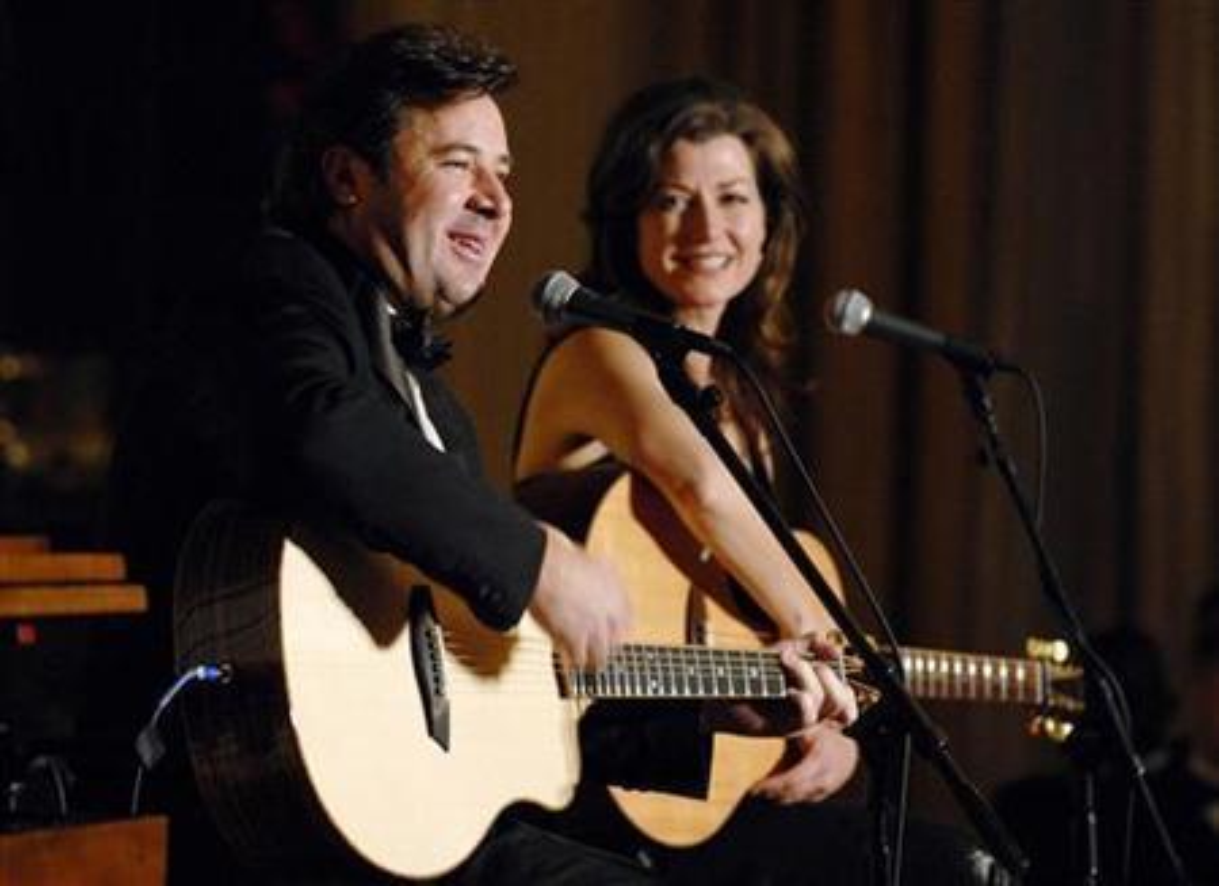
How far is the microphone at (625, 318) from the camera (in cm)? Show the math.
Edges: (544, 274), (732, 359)
Physical span across the line of sight ≈ 24.3 cm
Span in pixels = √((732 - 544)² + (359 - 274)²) = 206 px
Focal length ≈ 4640 px
Depth = focal length × physical span / span in pixels = 4640 × 24.3 / 206 = 547.3 cm
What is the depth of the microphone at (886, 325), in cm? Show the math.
Edges: (840, 289), (1018, 372)
Physical span across the line of sight ≈ 25.7 cm
Span in pixels = √((1018 - 840)² + (372 - 289)²) = 196 px
Depth = focal length × physical span / span in pixels = 4640 × 25.7 / 196 = 608.4 cm
